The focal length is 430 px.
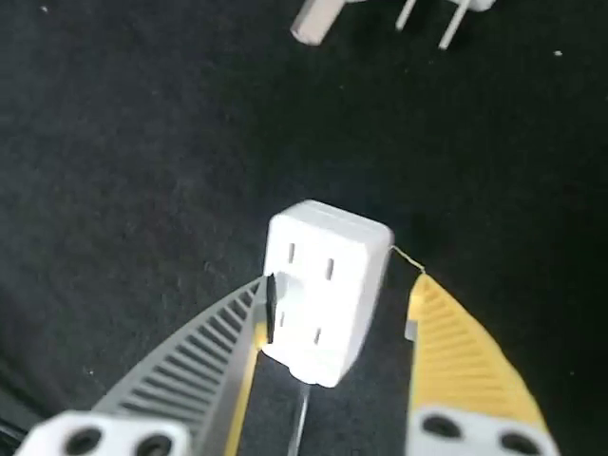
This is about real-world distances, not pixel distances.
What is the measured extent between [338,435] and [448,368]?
85 millimetres

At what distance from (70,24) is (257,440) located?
15.8 cm

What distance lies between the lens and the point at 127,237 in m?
0.152

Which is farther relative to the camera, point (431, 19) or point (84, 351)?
point (84, 351)

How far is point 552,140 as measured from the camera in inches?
5.06

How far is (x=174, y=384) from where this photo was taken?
8.6 cm

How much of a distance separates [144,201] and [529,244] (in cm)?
12.6

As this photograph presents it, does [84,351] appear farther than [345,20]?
Yes

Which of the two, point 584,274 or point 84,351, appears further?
point 84,351

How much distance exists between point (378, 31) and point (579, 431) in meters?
0.148

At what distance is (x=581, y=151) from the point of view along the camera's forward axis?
0.128 meters

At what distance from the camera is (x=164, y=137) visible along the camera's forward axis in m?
0.143

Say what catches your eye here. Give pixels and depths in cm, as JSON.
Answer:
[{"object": "white outlet socket", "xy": [328, 275], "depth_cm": 12.0}]

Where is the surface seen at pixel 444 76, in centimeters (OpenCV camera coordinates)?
(4.4, -4.3, 12.8)

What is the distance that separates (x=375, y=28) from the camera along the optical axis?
5.03 inches

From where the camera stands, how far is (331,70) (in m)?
0.132

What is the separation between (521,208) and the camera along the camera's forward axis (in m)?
0.134

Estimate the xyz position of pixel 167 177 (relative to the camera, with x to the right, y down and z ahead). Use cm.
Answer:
(-4.3, -1.5, 14.6)
